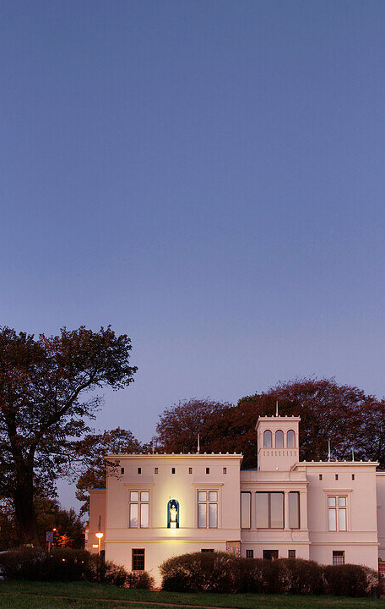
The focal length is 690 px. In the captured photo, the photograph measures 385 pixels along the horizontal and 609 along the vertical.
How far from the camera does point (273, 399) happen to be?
181 feet

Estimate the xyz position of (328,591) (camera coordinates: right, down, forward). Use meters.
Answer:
(5.46, 11.48, 26.82)

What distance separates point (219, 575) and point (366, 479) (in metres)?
13.0

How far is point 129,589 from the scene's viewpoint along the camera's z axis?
2187cm

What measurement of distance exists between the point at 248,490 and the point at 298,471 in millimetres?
2781

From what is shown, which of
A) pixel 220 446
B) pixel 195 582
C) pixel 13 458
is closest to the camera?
pixel 195 582

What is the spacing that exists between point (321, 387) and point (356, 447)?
5.56 meters

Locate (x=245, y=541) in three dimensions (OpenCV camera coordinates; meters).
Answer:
(2.71, 12.16, 34.53)

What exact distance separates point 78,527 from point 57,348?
46.0 meters

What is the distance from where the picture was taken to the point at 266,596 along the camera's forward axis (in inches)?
919

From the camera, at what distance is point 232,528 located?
33630 millimetres

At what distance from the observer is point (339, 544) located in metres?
34.9

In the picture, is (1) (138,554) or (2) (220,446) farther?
(2) (220,446)

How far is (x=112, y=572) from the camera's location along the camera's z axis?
2728 centimetres

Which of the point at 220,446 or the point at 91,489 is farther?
the point at 220,446

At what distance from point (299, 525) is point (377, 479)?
28.0 feet

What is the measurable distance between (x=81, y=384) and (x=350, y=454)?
26143mm

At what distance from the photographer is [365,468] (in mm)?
35749

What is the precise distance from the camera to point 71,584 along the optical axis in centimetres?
2370

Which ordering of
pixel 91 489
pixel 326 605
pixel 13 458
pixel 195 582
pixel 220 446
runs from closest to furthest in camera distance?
pixel 326 605
pixel 195 582
pixel 13 458
pixel 91 489
pixel 220 446

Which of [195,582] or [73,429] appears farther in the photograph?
[73,429]

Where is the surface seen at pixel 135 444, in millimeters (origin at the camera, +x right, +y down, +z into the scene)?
(-3099, 7639, 36976)

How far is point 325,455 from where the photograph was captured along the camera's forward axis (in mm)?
50782
